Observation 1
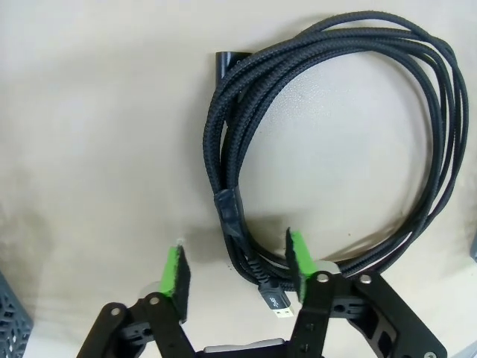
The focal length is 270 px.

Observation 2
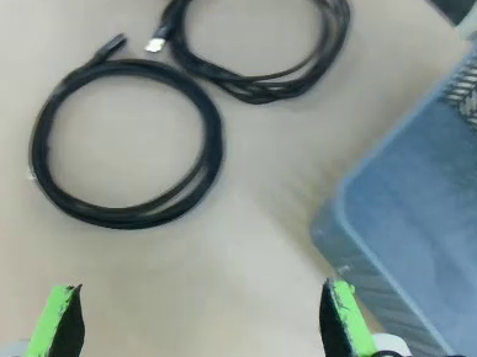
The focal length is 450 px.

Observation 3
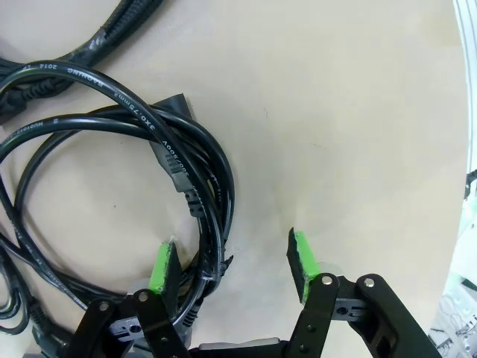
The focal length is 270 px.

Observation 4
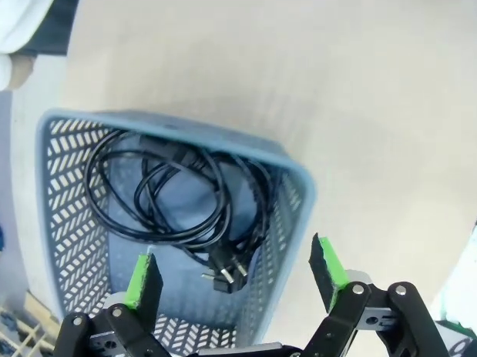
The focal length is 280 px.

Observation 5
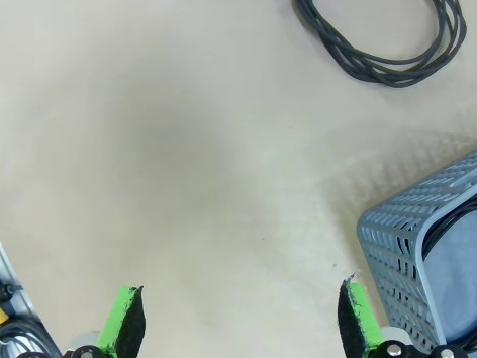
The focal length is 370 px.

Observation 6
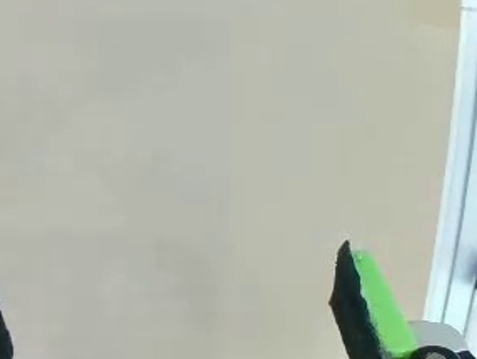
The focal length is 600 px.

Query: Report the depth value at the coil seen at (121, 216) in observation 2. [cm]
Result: 36.4 cm
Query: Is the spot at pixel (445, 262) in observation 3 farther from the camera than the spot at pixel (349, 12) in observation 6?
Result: no
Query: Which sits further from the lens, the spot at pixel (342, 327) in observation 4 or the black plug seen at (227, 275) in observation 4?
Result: the black plug seen at (227, 275) in observation 4
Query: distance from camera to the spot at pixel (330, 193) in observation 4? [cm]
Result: 30.6 cm
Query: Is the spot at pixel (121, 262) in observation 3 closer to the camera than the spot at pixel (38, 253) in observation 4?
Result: yes
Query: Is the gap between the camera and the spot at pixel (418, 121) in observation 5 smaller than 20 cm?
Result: no
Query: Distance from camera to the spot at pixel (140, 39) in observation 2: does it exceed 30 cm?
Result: yes
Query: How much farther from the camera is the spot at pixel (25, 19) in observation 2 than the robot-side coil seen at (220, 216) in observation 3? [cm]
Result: 27.7 cm
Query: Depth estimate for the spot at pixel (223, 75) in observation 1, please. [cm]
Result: 11.4 cm
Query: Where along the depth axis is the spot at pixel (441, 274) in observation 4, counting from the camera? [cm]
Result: 32.3 cm
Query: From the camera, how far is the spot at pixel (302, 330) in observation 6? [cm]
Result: 37.3 cm
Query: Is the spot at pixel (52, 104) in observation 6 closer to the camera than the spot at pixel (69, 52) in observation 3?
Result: no
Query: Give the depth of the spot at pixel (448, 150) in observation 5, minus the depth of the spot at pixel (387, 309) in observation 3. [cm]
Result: 24.5 cm
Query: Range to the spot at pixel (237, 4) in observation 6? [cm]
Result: 32.0 cm
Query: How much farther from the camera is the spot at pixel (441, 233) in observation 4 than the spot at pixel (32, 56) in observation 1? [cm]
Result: 19.9 cm
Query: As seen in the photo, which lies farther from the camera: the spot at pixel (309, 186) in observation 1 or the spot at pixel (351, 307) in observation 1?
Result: the spot at pixel (309, 186) in observation 1
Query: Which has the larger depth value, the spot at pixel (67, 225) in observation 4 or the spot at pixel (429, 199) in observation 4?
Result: the spot at pixel (429, 199) in observation 4
